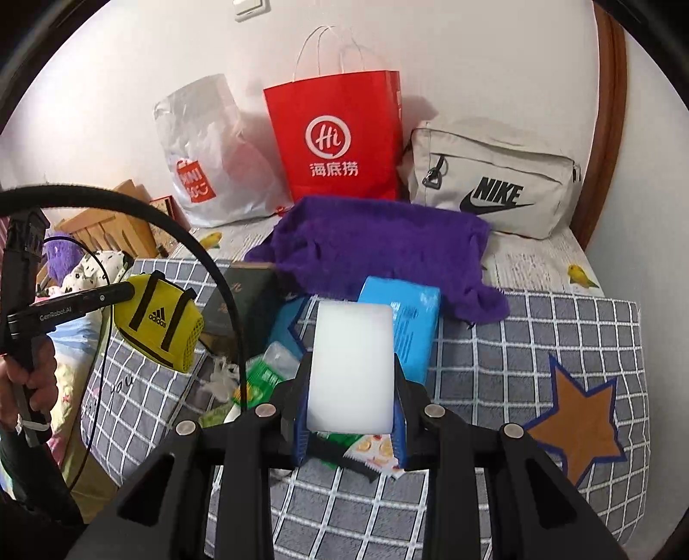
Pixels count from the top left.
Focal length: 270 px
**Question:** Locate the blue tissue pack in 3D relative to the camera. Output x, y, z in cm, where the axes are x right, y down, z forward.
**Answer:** (5.8, 3.4, 25.3)

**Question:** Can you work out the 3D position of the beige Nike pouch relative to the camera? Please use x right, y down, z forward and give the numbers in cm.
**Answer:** (25.0, -17.8, 38.4)

